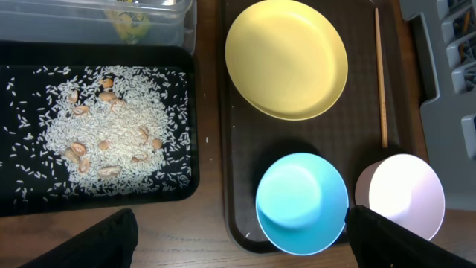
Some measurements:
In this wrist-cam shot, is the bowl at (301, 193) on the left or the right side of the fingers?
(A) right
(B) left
A

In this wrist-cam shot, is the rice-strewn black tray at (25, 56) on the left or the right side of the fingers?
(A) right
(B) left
B

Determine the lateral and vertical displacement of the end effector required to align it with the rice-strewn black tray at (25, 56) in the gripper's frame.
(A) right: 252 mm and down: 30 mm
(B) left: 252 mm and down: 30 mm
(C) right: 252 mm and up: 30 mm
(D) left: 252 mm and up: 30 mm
D

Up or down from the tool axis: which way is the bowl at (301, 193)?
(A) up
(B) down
B

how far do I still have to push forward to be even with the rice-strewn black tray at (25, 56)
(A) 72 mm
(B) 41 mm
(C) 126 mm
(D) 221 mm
D

